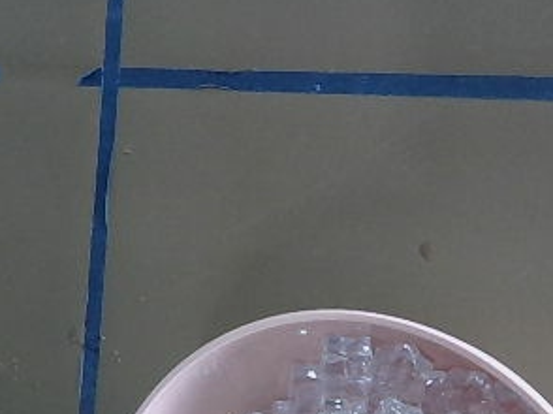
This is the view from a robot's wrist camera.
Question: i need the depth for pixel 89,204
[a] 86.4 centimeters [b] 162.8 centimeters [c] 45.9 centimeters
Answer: [c]

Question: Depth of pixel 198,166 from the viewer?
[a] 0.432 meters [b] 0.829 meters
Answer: [a]

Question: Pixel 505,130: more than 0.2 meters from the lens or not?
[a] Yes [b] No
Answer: [a]

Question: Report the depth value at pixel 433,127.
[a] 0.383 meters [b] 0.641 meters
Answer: [a]

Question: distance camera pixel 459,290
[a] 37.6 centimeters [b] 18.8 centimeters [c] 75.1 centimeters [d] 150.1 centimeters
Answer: [a]

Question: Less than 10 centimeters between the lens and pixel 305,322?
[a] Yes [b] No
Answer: [b]

